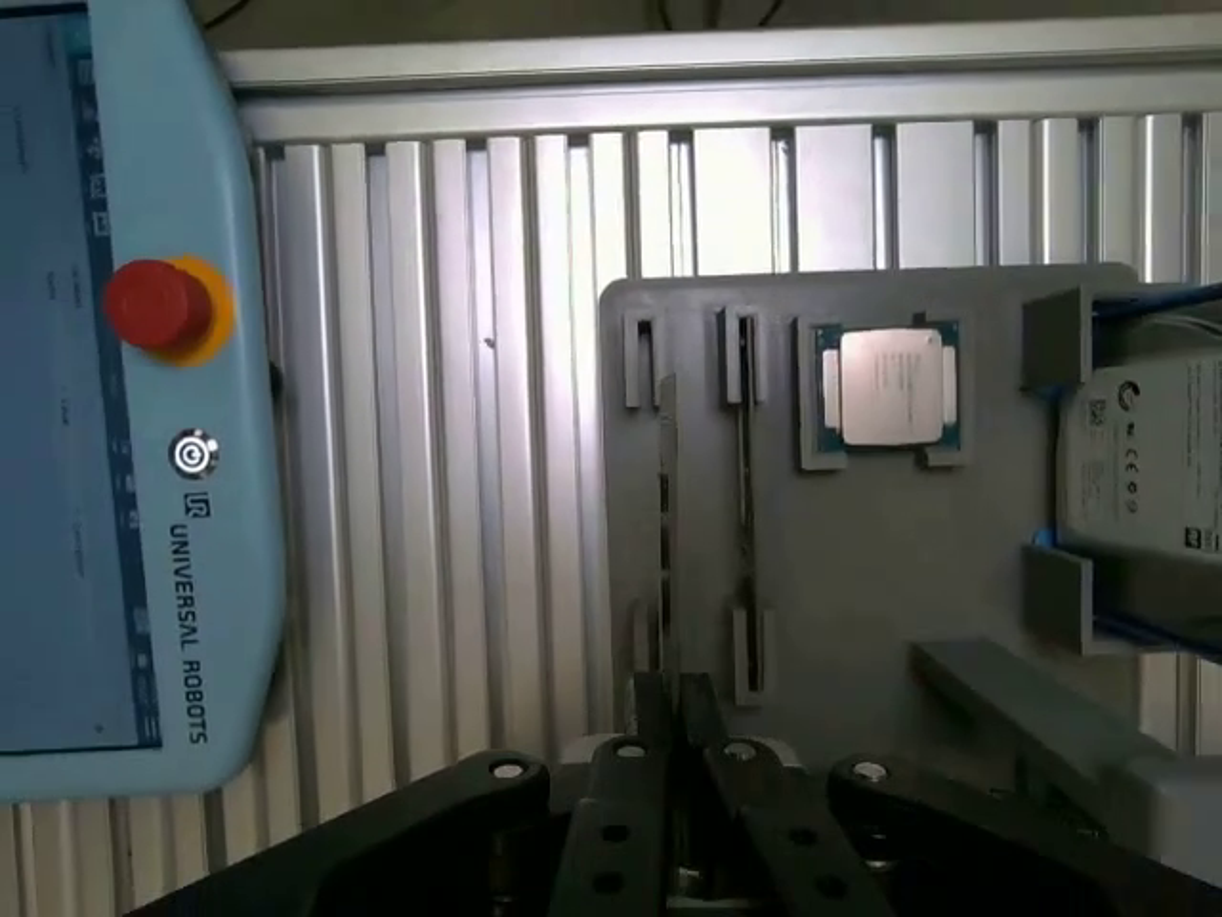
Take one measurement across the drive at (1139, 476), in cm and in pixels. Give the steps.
Physical size: about 6.0 cm
Edges: (1139, 362), (1139, 549)
Size in the image = 549 - 362 = 187 px
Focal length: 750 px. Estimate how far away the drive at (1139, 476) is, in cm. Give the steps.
Depth = focal length * physical size / size in the image = 750 * 6.0 / 187 = 24.1 cm
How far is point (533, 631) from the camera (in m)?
0.30
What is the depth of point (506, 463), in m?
0.30
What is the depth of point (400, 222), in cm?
29.7
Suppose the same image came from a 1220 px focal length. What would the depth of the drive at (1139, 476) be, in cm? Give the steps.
Depth = focal length * physical size / size in the image = 1220 * 6.0 / 187 = 39.1 cm
